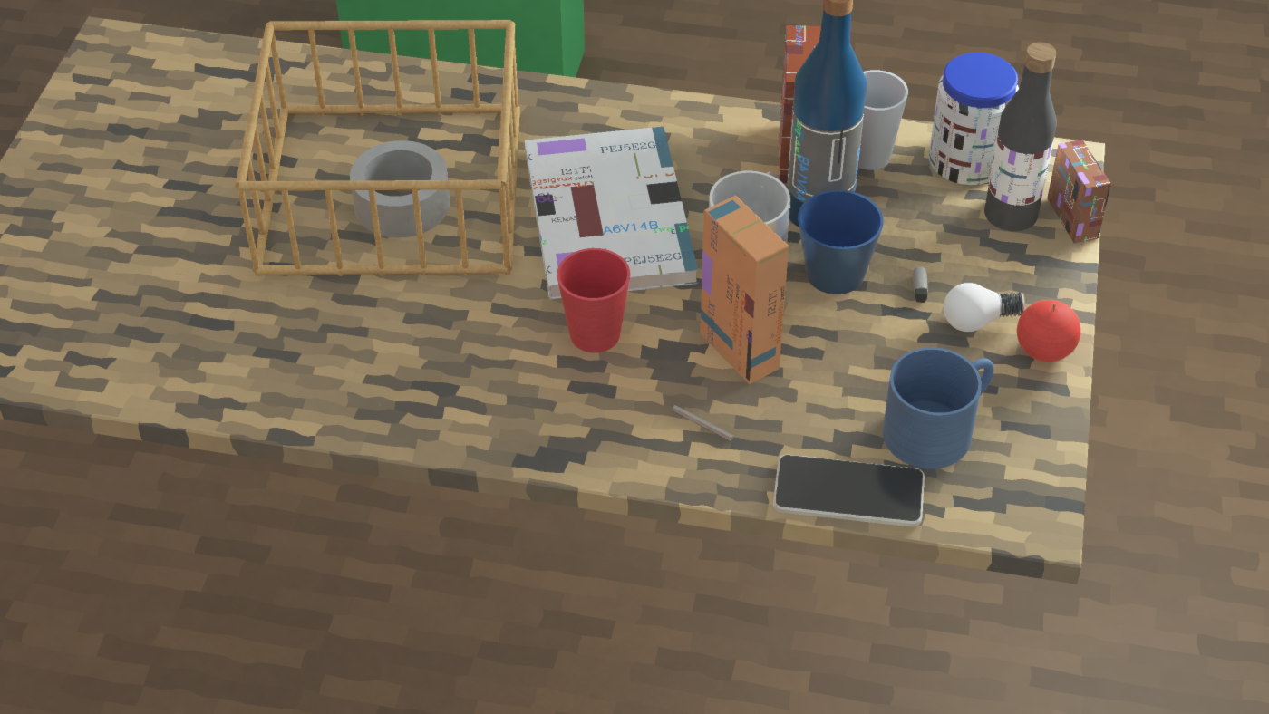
The distance between the camera and the box at (742, 288) comes out to 6.5ft.
The segment joining the plug at (920, 284) and the box at (742, 288) has a length of 0.8ft.
The camera is separated from the cup at (881, 118) by 7.3ft.
A straight line from the cup at (881, 118) to pixel (595, 321) would be 1.4ft long.
